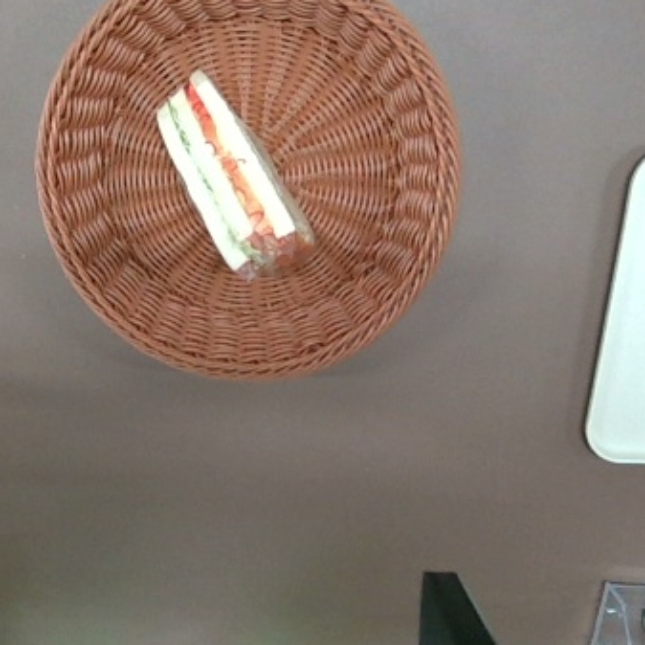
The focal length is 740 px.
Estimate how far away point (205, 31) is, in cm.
52.2
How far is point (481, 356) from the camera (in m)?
0.612
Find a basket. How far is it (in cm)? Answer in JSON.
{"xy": [123, 261], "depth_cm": 57.1}
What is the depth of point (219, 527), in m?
0.669
